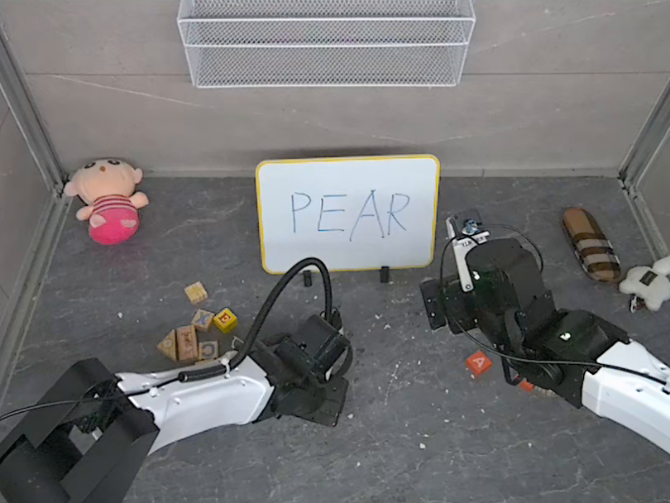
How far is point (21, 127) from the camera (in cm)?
113.4
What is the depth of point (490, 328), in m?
0.65
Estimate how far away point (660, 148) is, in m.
1.20
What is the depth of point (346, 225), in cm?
102.6
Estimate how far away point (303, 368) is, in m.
0.71
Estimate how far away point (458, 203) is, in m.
1.19
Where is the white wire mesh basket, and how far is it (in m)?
(224, 44), 0.956 m
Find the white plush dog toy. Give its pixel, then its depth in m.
(650, 286), 1.026 m
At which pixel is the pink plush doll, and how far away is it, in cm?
(107, 189), 111.8 cm
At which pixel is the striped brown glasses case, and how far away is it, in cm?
(593, 251), 107.9 cm
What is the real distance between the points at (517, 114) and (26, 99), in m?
0.92
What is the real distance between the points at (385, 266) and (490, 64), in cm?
40.3
